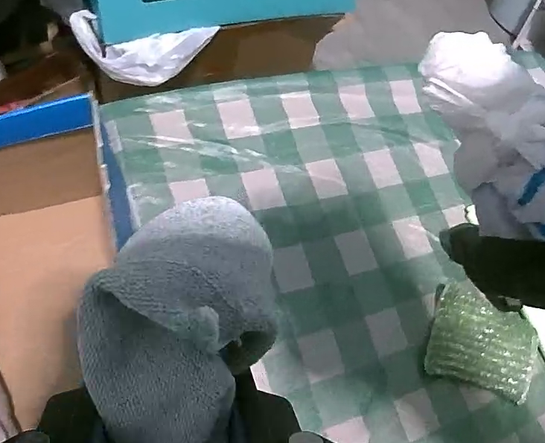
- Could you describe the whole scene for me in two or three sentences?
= A table covered with a green and white checked cloth has a blue-rimmed box on the left and a teal box edge at the top. A bunched grey-blue fabric item is in the foreground, above dark gripper parts at the bottom edge. On the right there is a crumpled whitish item with a bit of blue, a dark shape below it, and a green textured piece of fabric lying on the cloth.
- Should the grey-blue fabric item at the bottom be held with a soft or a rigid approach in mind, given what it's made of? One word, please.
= Soft
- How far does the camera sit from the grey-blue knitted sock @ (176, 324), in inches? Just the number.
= 3.2
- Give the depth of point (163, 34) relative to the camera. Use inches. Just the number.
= 19.3
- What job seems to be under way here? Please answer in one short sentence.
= Soft fabric items seem to be getting picked up and sorted, perhaps into the boxes around the table.
